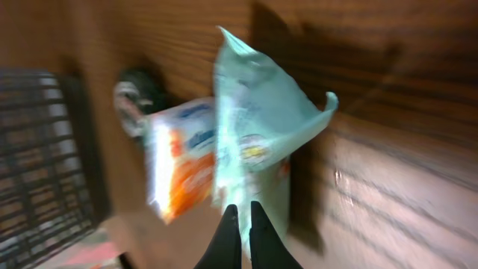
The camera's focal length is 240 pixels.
| lateral and vertical fingertip move to the teal packet | Right 0.01 m; up 0.03 m |
